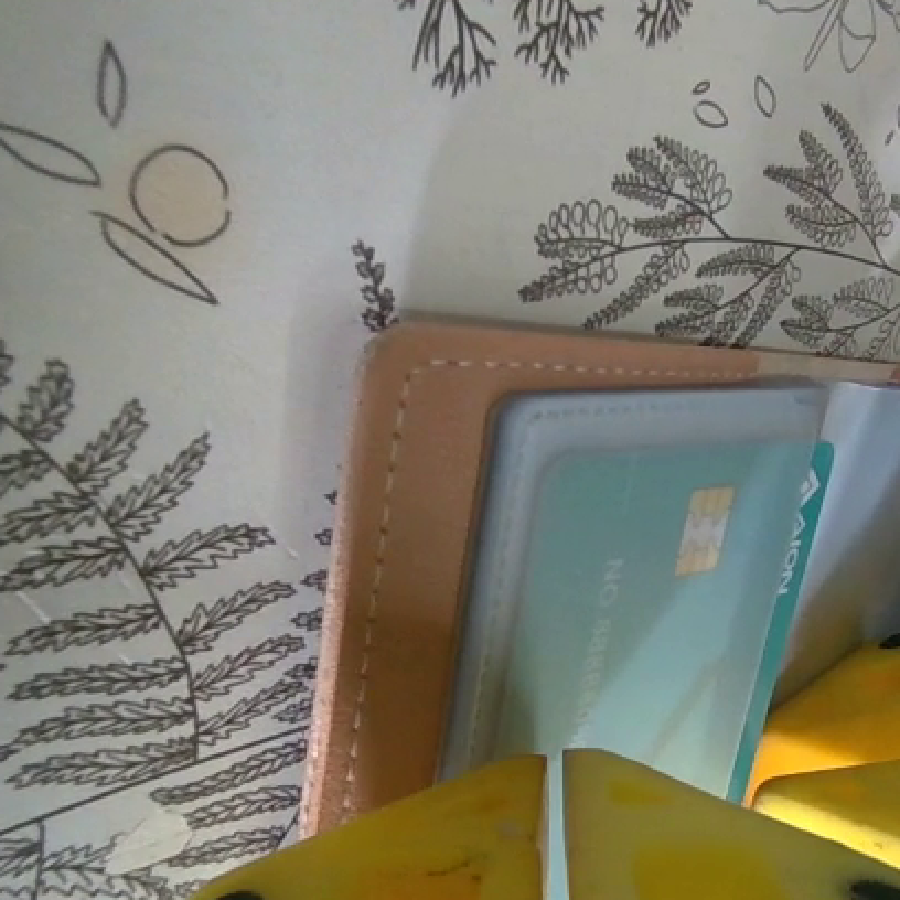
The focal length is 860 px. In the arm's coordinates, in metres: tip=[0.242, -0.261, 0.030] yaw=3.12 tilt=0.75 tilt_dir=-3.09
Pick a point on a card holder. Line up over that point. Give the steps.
Card holder: pixel (380, 592)
Going straight down, the gripper lands at: (467, 726)
Error right in the image ≈ -0.014 m
Error up in the image ≈ 0.027 m
Image right, in the arm's axes = (cos(yaw), sin(yaw)) = (cos(3.12), sin(3.12)) = (-1.000, 0.022)
Image up, in the arm's axes = (-sin(yaw), cos(yaw)) = (-0.022, -1.000)
Move = error right × image right + error up × image up = -0.014 × (-1.000, 0.022) + 0.027 × (-0.022, -1.000) = (0.013, -0.027) m
Target = tip + move = (0.242, -0.261) + (0.013, -0.027) = (0.255, -0.288) m
Distance to move = √(0.013² + (-0.027)²) = 0.030 m
Lined up already (within 0.02 m)? 0.030 ≥ 0.02, so no
